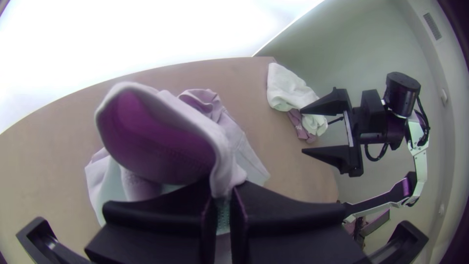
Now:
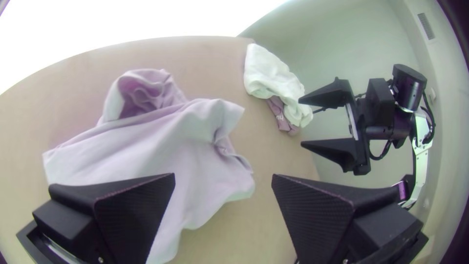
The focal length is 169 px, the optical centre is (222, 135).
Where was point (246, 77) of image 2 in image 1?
[269, 94]
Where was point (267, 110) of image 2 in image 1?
[287, 121]
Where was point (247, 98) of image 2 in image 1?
[271, 111]
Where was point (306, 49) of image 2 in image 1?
[323, 60]
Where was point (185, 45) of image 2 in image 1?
[218, 68]
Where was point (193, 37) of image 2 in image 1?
[223, 60]
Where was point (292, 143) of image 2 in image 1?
hidden
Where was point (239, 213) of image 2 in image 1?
hidden
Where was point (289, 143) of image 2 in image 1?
hidden
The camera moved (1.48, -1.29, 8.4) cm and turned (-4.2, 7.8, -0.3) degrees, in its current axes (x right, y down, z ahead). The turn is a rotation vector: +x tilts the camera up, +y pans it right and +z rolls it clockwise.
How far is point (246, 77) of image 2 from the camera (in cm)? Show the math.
Same point in image 1: (269, 94)
Lens distortion: small
Corrected for the turn = (269, 94) rotated by (4.2, -7.8, 0.3) degrees = (246, 82)
Disparity in y = 82 - 77 = 5 px, too small to triangulate
Depth ≈ 44.1 cm
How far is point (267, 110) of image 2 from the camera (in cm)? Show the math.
Same point in image 1: (287, 121)
Lens distortion: small
Corrected for the turn = (287, 121) rotated by (4.2, -7.8, 0.3) degrees = (262, 110)
Disparity in x = 262 - 267 = -5 px, too small to triangulate
Depth ≈ 50.1 cm
